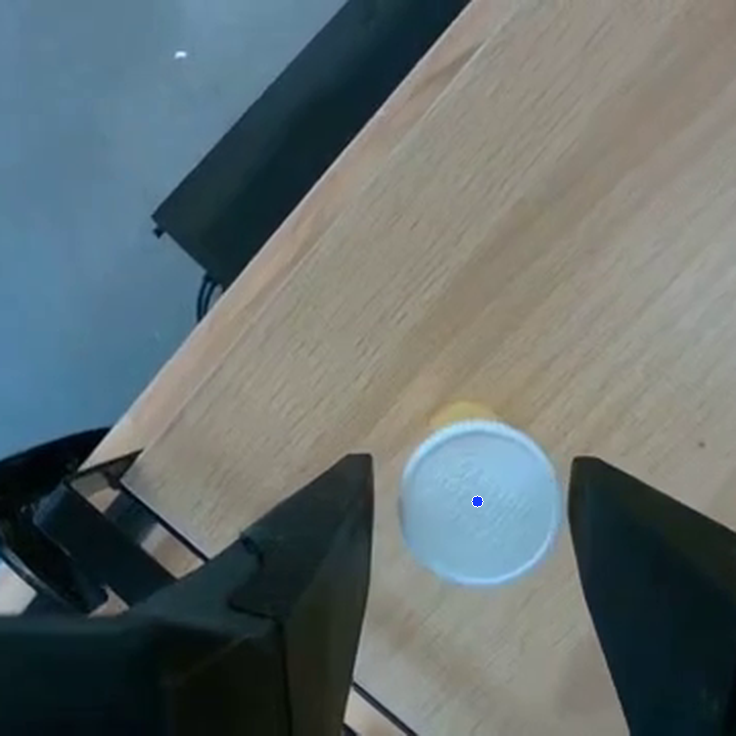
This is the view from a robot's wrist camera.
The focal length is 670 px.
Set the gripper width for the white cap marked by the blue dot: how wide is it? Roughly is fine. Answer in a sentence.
A grasp on the white cap marked by the blue dot requires a jaw opening of about 1 in.
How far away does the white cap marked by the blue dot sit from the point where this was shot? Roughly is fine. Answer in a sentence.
From the viewpoint of this photo, the white cap marked by the blue dot is 4 in away.
